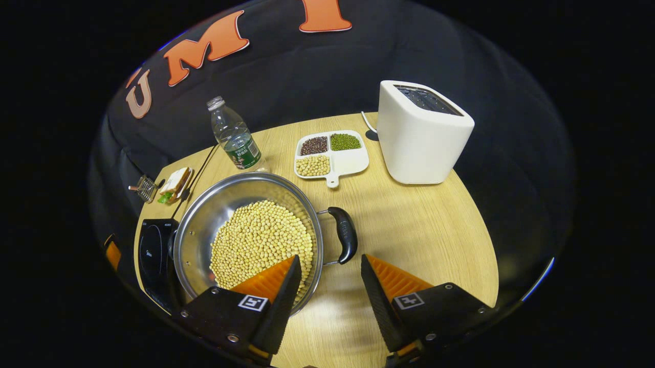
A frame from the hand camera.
What distance separates the spot at (192, 234) from the camera? I need it in cm.
21.5
distance from camera to the stainless pot at (245, 230)? I need it in cm.
25.1
Depth check: which is nearer the camera, the spot at (271, 205) or the spot at (399, 136)?
spot at (399, 136)
From the camera's point of view, is the desk at (425, 230) more than 30 cm away? Return a boolean.
False
